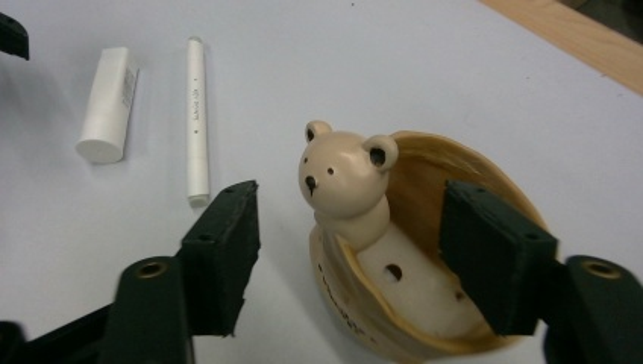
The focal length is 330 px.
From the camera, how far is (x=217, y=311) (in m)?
0.070

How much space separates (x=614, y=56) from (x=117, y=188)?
16.12 inches

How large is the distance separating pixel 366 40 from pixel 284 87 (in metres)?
0.083

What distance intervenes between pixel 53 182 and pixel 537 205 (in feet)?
0.970

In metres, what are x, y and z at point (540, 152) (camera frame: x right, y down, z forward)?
(0.144, -0.020, 0.213)

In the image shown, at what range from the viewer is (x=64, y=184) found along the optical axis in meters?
0.202

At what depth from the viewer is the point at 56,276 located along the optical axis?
17.4 cm

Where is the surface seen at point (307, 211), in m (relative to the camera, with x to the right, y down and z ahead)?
(-0.008, 0.017, 0.193)

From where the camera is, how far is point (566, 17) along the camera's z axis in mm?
315

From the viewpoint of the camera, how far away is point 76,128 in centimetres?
22.4

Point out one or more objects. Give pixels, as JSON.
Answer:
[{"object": "bear-shaped holder", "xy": [395, 258]}]

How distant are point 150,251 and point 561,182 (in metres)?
0.247

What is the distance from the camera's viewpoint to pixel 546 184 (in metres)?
0.201

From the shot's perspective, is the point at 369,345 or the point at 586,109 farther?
the point at 586,109

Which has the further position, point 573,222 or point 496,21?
point 496,21

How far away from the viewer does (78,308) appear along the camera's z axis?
16.6cm

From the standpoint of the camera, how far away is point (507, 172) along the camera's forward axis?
0.676 feet

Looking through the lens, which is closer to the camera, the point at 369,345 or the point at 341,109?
the point at 369,345
